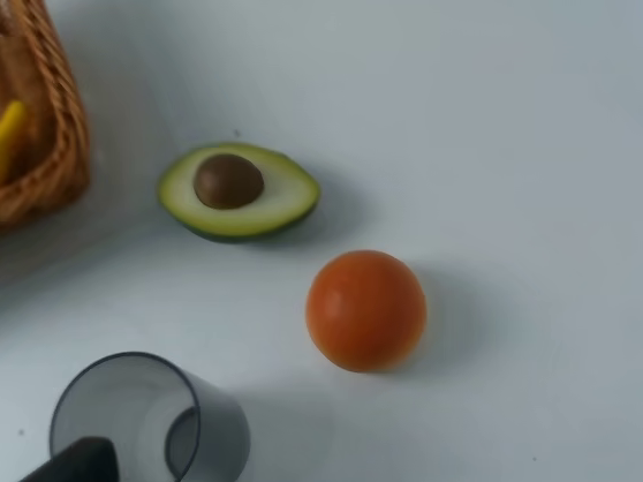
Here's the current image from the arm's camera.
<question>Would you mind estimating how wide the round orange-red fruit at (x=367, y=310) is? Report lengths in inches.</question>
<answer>2.6 inches</answer>
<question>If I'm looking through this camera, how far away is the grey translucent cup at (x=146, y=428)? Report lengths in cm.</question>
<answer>39.1 centimetres</answer>
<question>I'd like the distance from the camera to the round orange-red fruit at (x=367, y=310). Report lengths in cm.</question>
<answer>36.0 centimetres</answer>
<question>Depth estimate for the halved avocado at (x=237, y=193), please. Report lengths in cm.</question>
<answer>40.0 centimetres</answer>
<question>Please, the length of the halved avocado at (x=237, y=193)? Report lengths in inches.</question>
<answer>3.6 inches</answer>
